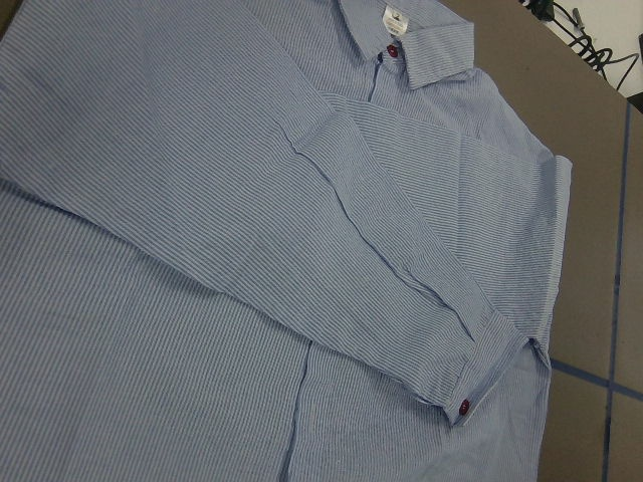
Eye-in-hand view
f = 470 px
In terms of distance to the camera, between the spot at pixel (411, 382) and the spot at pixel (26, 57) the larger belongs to the spot at pixel (411, 382).
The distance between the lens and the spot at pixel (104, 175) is 0.287 metres.
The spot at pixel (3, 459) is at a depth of 0.242 metres.
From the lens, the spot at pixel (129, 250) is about 0.288 metres away.
